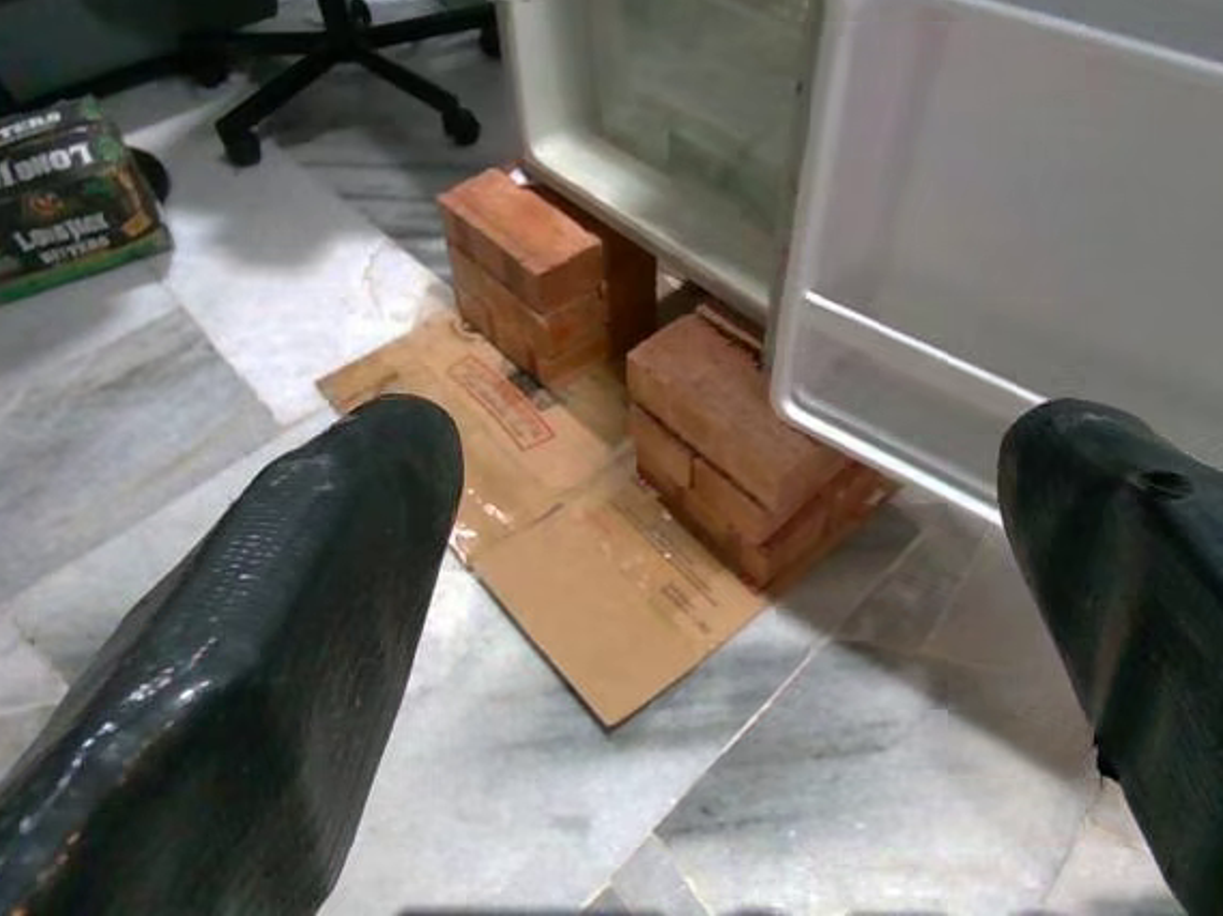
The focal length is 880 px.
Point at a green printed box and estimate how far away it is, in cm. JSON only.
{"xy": [69, 198], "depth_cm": 114.3}
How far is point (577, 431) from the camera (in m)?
1.047
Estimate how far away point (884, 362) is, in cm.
64.9
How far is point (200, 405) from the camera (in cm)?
107.3
